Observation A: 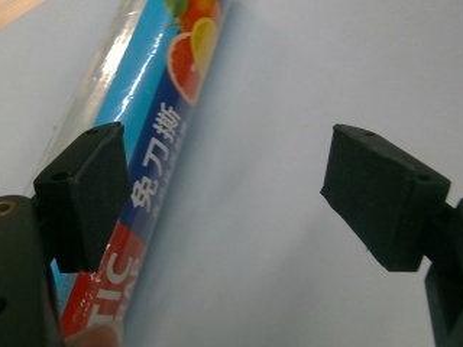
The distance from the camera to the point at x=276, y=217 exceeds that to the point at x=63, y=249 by 0.109 m.
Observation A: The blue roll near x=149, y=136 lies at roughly 0.136 m from the camera.
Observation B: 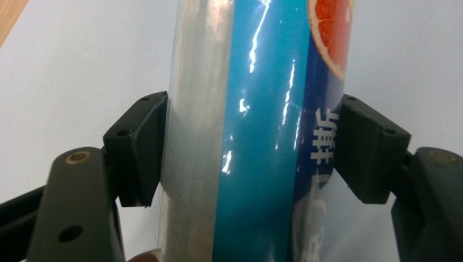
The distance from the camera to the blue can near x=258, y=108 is 0.066 m.
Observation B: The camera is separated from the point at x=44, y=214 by 0.053 m.
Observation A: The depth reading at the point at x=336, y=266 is 0.180 m.
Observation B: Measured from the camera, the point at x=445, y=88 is 0.112 m away.
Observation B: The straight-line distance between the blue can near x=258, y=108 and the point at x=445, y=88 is 0.104 m.
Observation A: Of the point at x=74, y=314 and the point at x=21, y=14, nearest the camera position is the point at x=74, y=314.
